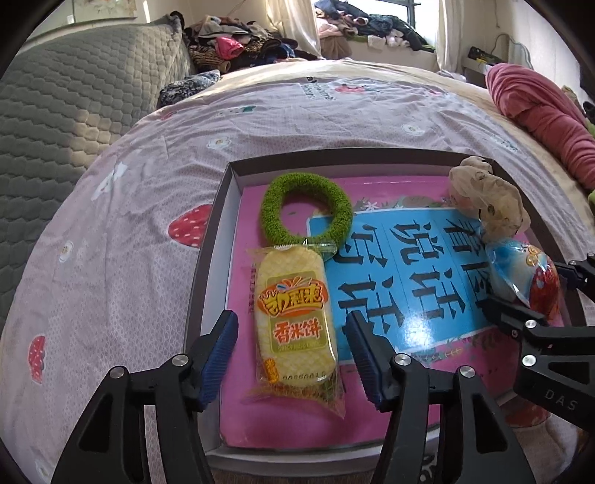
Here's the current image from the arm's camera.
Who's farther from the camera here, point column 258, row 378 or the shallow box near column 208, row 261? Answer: The shallow box near column 208, row 261, it's more distant.
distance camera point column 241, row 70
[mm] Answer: Somewhere near 1016 mm.
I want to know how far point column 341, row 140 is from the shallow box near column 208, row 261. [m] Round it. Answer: I get 0.19 m.
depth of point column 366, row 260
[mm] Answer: 156 mm.
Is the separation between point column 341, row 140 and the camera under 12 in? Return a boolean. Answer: true
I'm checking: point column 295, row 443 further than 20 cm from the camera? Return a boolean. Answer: false
